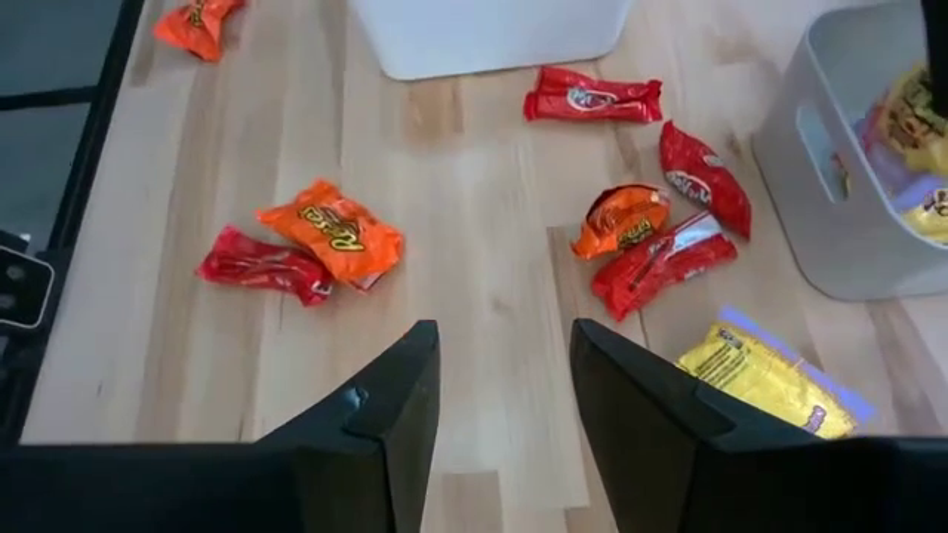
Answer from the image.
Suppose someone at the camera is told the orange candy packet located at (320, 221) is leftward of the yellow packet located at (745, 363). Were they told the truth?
yes
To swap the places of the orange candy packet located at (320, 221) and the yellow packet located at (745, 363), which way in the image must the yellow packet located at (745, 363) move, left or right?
left
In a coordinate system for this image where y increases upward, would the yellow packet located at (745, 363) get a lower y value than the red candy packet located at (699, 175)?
yes
